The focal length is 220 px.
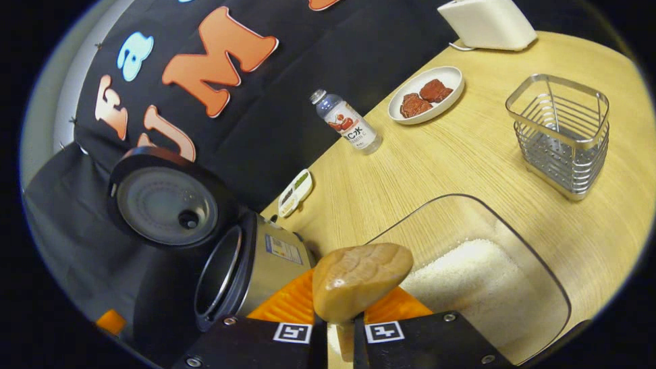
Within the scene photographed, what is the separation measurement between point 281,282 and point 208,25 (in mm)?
783

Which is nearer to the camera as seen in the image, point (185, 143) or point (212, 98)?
point (212, 98)

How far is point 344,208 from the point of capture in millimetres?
429

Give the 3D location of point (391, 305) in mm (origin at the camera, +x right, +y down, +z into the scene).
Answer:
(31, 71, 91)

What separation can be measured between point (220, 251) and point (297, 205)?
0.938ft

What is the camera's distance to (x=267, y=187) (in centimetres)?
84.4

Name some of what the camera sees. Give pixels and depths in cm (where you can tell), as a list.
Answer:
- white toaster [486, 20]
- small dish [295, 192]: 64.2 cm
- open cooker [246, 266]: 21.5 cm
- wooden spoon [362, 280]: 7.8 cm
- wire chopstick holder [559, 131]
- bottle [345, 121]: 41.5 cm

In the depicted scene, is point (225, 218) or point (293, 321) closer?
point (293, 321)

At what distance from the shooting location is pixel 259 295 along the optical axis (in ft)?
0.652

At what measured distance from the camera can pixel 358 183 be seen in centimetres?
44.7

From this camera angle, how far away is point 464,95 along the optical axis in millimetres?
324

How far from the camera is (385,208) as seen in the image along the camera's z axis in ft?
1.109

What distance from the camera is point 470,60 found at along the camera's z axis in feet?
1.181

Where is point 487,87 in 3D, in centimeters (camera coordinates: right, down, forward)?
(29.5, -19.8, 28.0)

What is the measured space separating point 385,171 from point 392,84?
39.3cm

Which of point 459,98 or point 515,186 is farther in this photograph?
point 459,98

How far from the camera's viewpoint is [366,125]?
435mm

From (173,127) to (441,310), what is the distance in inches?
36.32
